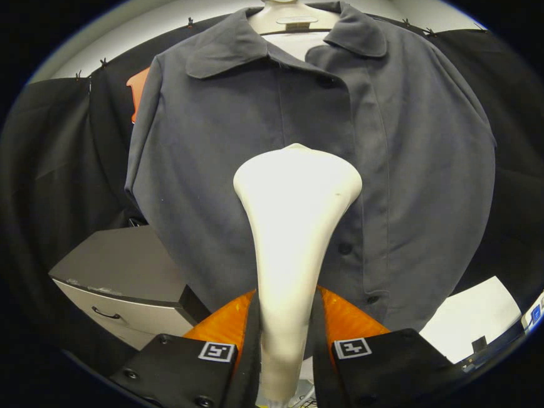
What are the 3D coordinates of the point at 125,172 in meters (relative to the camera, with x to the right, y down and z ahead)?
(-0.818, -0.200, 0.913)

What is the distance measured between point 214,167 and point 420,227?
246 mm

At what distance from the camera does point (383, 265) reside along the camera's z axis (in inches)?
8.36

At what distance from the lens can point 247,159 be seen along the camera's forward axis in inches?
7.65

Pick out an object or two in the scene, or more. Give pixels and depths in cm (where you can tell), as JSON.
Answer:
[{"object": "white hanger", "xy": [282, 13]}, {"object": "shirt", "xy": [314, 107], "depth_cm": 16.7}, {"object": "white sheet", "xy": [472, 318]}, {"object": "grey cabinet", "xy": [129, 279], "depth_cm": 27.6}, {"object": "black cloth wall", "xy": [54, 161]}]

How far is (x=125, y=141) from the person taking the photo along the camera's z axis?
0.835 meters

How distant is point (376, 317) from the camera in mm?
227

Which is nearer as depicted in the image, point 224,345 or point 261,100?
point 224,345

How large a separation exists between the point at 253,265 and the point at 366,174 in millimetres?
164

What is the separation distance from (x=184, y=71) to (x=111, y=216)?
112.4cm

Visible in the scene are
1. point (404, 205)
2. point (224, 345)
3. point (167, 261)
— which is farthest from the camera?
point (167, 261)

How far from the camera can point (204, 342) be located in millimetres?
64

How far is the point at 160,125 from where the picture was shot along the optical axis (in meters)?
0.189

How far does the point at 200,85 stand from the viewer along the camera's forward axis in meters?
0.173

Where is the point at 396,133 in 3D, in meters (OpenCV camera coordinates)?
(0.127, -0.084, 0.172)

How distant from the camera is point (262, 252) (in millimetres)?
130

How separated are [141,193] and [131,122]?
96.2 cm

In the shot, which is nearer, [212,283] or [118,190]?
[212,283]
